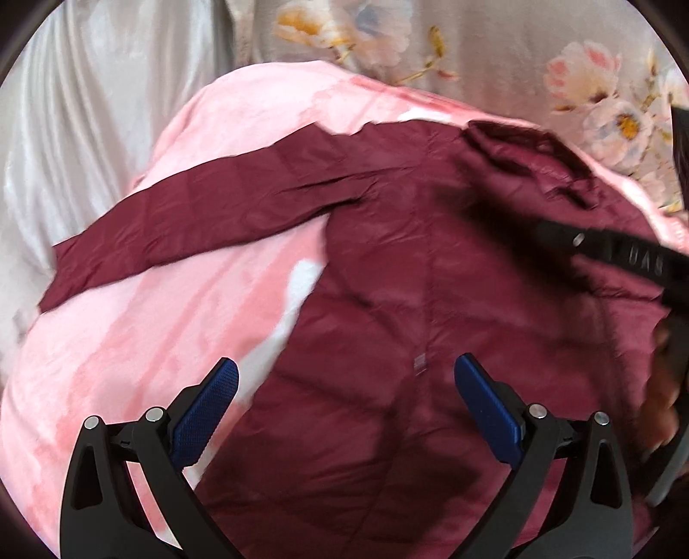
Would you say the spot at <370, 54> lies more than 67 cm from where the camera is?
no
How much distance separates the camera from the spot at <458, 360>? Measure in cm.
about 11 cm
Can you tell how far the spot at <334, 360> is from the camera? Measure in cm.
about 14 cm
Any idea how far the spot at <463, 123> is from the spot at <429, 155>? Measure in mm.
about 193 mm
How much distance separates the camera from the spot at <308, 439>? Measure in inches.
about 4 in
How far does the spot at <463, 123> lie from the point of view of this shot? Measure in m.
about 0.39 m
